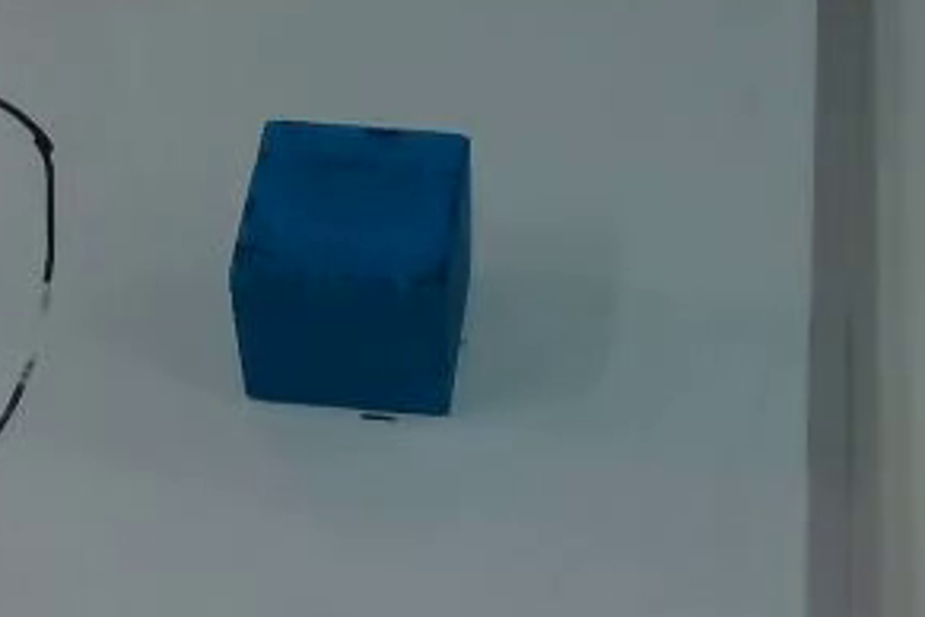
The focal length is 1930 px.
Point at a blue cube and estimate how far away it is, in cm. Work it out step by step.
Position in the image: (357, 271)
Edges: (338, 409), (362, 124)
Size in pixels = √((362 − 338)² + (409 − 124)²) = 286 px
Physical size ≈ 6.8 cm
Depth = focal length × physical size / size in pixels = 1930 × 6.8 / 286 = 45.9 cm
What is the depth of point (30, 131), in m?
0.529
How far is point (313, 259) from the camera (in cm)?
42.9
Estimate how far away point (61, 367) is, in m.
0.476
